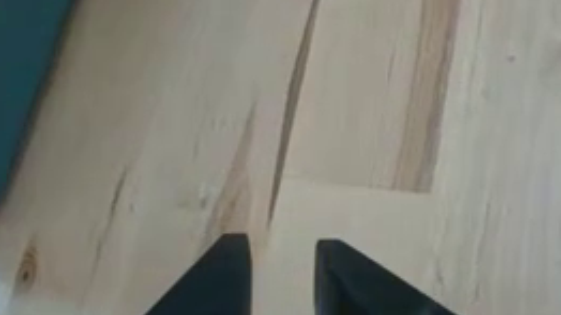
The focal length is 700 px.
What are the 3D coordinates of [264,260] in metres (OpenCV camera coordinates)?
(-0.005, 0.029, 0.199)

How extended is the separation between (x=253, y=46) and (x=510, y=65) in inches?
3.10

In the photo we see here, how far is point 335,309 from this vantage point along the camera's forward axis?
3.57 inches

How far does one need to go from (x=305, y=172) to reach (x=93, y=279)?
0.08 metres

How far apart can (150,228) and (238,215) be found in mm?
30

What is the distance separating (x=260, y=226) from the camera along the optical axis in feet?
0.67

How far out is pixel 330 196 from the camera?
19.9 centimetres

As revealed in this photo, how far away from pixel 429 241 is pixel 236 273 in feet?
0.34

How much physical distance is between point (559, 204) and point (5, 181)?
17.6cm

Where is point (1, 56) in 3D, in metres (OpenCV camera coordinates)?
(-0.092, -0.033, 0.219)

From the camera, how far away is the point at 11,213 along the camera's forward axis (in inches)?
9.38

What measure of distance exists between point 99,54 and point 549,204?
158 millimetres

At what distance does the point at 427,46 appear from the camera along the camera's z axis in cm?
20.4

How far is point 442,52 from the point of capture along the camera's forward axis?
201mm

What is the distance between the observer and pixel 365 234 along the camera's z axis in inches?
7.53

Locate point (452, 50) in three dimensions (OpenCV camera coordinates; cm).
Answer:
(4.8, -3.0, 20.0)

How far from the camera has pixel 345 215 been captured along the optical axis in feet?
0.64

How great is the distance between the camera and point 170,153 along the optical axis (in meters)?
0.22
